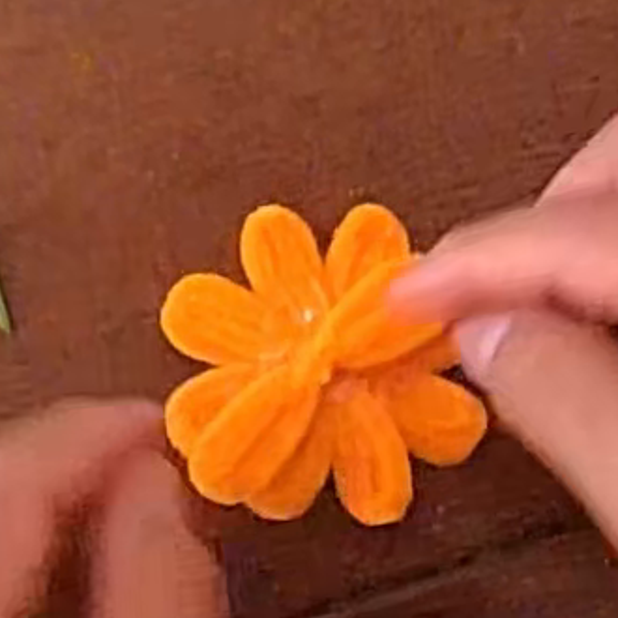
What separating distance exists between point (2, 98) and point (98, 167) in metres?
0.030

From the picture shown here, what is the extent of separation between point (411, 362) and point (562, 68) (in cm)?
8.9

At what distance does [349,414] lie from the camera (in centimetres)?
30.3

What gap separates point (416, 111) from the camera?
0.325 meters

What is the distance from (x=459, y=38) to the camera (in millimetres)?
328

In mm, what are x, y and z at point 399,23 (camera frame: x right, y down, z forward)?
(24, -75, 328)

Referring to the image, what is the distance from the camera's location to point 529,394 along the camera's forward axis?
0.248m

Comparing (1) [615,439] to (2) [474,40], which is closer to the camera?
(1) [615,439]

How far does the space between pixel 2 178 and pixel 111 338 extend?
4.9 cm

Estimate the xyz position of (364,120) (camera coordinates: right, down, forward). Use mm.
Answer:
(14, -49, 325)

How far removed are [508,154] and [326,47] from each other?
0.180 ft

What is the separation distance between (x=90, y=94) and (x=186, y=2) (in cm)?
3.5

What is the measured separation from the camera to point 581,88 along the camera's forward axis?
323mm

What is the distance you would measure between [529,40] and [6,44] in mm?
135

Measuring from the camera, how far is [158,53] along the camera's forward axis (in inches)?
12.81

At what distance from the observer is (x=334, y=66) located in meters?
0.326

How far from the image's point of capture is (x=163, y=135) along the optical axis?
1.059 ft

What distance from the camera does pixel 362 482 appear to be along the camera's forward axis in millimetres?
303

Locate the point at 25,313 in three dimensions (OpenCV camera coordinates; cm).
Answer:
(-7.1, 0.1, 31.3)
